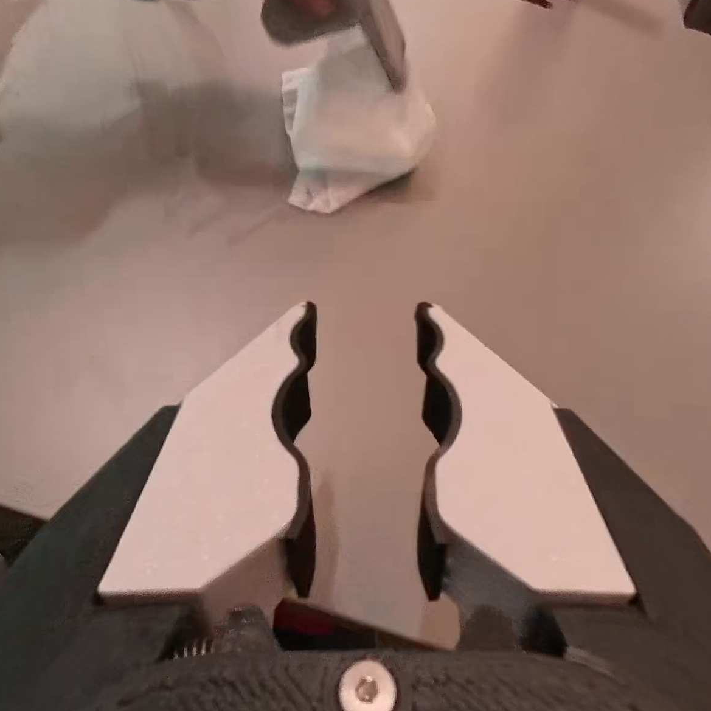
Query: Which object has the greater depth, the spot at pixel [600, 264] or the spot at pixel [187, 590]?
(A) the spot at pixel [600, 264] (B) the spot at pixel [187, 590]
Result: A
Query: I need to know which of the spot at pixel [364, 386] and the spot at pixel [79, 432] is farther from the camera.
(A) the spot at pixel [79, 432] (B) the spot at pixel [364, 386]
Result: B
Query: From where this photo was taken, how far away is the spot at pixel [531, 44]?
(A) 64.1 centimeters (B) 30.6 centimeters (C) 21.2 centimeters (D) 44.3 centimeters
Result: D
